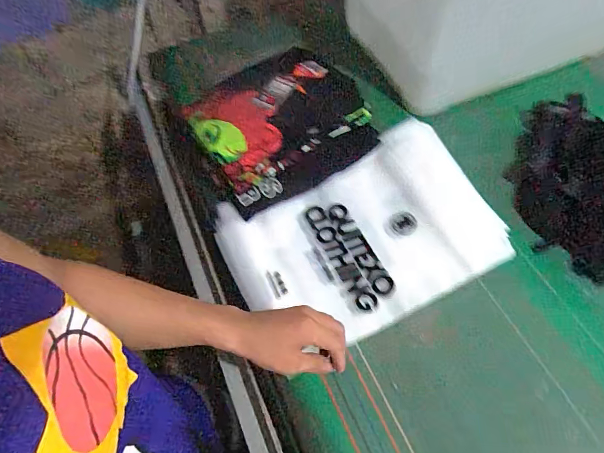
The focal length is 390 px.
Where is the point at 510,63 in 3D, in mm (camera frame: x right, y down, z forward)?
(473, -368, 865)

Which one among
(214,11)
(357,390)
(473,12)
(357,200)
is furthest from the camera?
(214,11)

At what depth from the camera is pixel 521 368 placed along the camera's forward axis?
54.7 centimetres

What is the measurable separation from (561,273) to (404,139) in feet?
1.072

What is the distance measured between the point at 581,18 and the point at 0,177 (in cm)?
108.0

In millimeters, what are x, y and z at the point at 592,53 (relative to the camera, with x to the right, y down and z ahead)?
(627, -373, 820)

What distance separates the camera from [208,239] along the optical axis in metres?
0.652

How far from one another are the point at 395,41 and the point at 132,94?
1.869 ft

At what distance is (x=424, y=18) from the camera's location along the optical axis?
2.529 ft

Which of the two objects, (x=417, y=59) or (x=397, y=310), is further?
(x=417, y=59)

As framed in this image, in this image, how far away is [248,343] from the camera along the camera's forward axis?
43.5cm

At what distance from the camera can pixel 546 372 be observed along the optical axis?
0.536m

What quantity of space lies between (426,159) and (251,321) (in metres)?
0.408

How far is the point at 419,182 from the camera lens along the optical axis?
0.646 metres

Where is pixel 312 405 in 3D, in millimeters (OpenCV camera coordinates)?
(15, 243, 536)

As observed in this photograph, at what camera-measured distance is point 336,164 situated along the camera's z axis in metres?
0.678

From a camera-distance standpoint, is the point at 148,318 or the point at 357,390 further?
the point at 357,390

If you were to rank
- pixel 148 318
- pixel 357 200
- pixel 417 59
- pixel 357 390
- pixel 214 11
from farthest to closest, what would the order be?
1. pixel 214 11
2. pixel 417 59
3. pixel 357 200
4. pixel 357 390
5. pixel 148 318

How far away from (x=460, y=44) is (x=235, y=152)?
1.790 feet

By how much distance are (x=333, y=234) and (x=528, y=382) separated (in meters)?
0.344

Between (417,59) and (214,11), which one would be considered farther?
(214,11)

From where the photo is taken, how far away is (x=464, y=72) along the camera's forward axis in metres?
0.897

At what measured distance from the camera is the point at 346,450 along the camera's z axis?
511 millimetres
